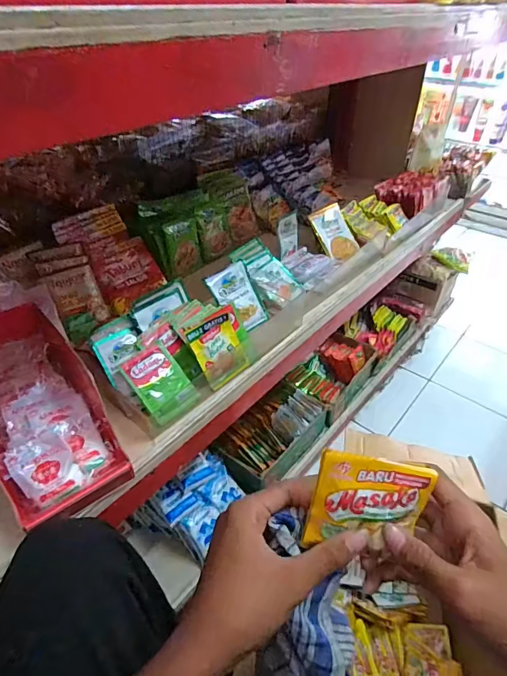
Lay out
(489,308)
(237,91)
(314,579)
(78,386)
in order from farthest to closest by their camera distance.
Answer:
(489,308) > (78,386) > (237,91) > (314,579)

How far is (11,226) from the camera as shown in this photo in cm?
66.2

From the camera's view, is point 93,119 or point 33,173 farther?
point 33,173

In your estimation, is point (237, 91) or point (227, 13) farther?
point (237, 91)

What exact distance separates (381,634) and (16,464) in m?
0.66

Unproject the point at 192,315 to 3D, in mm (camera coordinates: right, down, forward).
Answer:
(-87, -32, 574)

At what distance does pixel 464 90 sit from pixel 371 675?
244.1cm

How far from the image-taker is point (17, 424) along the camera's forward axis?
46.3 centimetres

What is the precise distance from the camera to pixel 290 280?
738 mm

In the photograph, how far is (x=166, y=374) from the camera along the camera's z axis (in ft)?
1.73

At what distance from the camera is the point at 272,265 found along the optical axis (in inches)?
29.02

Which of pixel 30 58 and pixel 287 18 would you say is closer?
pixel 30 58

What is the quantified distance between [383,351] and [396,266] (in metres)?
0.33

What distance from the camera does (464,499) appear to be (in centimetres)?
30.2

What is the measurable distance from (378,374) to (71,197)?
89.8cm

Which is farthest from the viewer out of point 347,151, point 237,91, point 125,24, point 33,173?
point 347,151

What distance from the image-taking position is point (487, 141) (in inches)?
81.91

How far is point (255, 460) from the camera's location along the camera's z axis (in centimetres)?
85.6

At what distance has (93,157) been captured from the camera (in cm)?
78.2

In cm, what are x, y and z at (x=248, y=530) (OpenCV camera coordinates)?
(-0.4, 13.7, 28.8)

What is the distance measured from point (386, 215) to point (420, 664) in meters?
0.83

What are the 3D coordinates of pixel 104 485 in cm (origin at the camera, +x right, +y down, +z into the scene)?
(-15.1, 15.0, 41.2)

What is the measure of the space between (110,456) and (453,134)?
2.46 m
